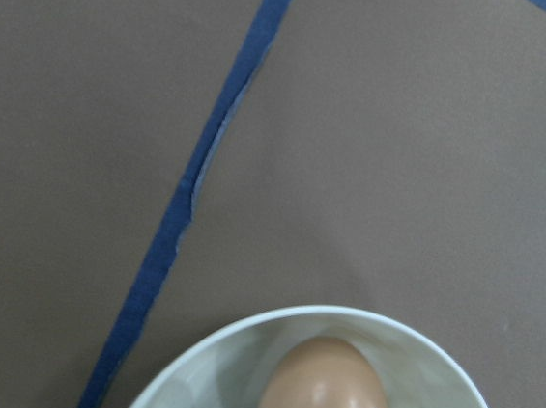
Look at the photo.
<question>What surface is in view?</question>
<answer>It is a flat grey-brown surface with a blue strip across it.</answer>
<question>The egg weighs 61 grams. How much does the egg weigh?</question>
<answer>61 grams</answer>
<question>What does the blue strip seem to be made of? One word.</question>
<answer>Tape</answer>
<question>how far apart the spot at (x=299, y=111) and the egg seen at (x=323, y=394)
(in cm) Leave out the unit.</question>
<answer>10.3</answer>
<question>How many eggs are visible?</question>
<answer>There is one egg visible.</answer>
